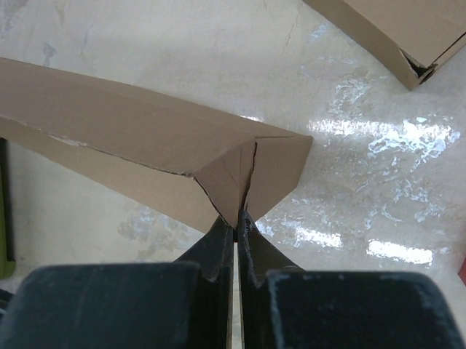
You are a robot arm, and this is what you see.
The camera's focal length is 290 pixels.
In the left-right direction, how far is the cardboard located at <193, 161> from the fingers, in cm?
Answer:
Left: 1.8 cm
